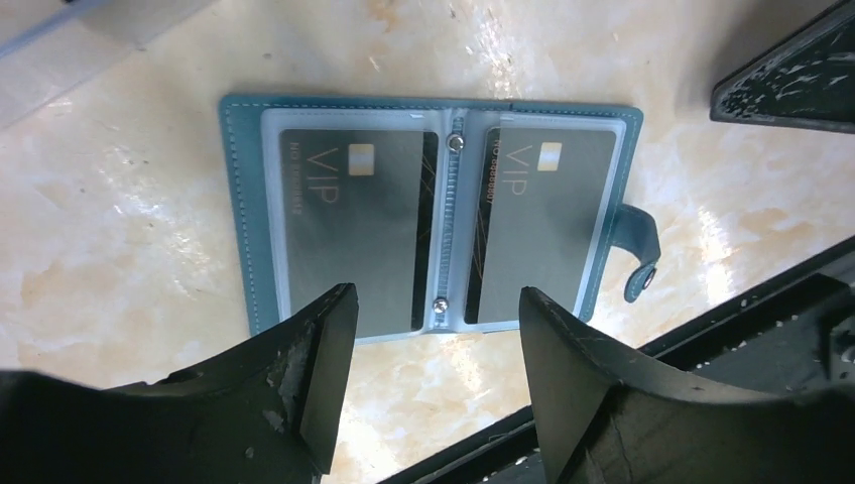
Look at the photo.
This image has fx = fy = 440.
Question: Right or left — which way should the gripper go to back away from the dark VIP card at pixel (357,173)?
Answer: right

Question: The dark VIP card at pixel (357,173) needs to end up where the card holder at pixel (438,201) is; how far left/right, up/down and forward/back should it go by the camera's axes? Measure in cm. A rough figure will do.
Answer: right by 3 cm, down by 1 cm, forward by 1 cm

